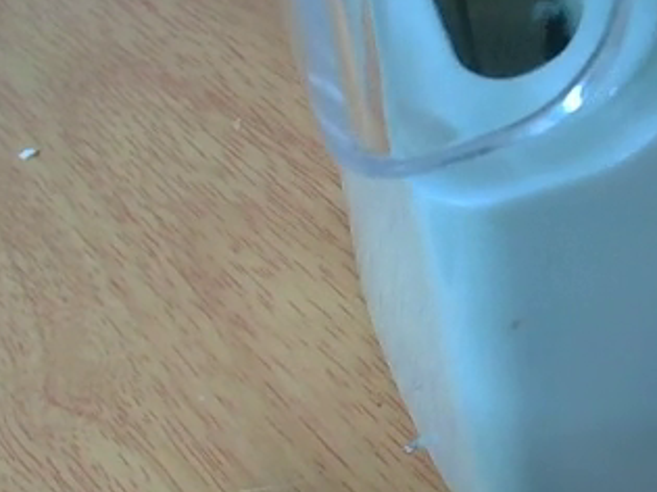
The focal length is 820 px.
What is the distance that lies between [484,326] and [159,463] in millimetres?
70

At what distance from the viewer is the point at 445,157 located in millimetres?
62

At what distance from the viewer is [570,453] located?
8.4cm

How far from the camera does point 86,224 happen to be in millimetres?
154

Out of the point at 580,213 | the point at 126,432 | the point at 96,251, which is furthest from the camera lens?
the point at 96,251

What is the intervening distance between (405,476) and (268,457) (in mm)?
21

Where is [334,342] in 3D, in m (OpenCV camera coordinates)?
(0.001, 0.015, 0.124)

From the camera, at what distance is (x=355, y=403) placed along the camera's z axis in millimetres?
118

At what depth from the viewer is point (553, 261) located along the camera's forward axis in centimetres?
6.5

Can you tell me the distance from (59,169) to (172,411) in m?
0.063

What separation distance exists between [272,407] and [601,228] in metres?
0.070

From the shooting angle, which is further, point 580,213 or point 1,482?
point 1,482

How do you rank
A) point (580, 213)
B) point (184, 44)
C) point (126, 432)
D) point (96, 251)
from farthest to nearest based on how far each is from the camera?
point (184, 44) > point (96, 251) > point (126, 432) > point (580, 213)

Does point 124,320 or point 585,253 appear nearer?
point 585,253

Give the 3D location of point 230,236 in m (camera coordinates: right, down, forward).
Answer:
(-0.017, -0.001, 0.142)

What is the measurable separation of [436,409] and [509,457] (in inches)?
0.43

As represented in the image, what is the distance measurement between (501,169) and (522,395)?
0.085ft

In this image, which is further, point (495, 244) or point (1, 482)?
point (1, 482)

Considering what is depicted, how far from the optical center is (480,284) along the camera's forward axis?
6.7 centimetres

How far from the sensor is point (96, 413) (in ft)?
0.427

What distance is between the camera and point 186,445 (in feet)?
0.402

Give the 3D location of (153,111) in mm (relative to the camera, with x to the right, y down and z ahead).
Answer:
(-35, -27, 165)

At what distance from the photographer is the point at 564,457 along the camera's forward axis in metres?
0.084
